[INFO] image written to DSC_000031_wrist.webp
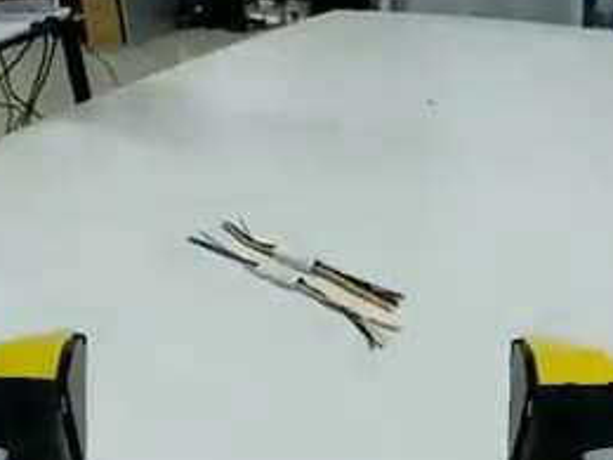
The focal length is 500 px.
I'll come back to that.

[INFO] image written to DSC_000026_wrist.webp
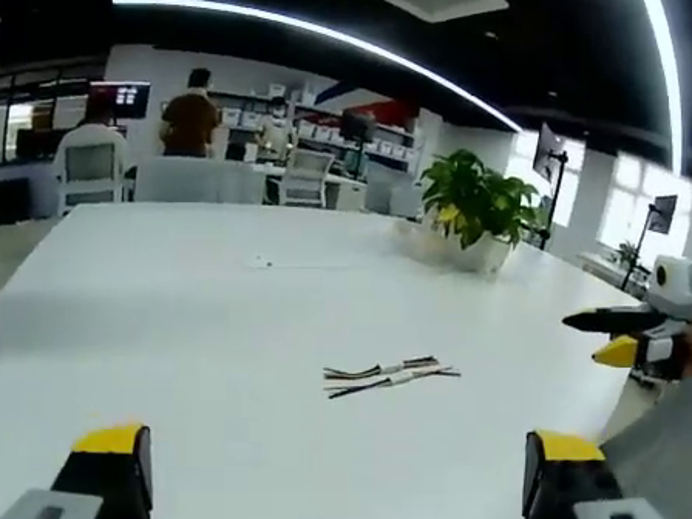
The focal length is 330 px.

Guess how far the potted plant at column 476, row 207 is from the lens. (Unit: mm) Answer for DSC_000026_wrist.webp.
approximately 802mm
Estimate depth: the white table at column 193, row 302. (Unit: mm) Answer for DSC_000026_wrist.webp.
approximately 424mm
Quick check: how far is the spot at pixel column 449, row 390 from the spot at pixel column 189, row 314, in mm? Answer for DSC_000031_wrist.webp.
approximately 165mm
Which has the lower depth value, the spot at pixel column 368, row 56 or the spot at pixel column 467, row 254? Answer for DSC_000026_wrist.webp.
the spot at pixel column 467, row 254
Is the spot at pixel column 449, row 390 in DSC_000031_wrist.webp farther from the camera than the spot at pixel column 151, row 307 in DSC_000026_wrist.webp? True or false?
false
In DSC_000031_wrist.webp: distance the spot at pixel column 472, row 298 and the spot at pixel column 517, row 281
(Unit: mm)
approximately 35mm
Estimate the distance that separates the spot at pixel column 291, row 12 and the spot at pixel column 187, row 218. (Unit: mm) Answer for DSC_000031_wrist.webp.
approximately 5036mm
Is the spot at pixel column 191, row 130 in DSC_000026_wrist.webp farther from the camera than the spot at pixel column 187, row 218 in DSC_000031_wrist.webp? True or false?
true
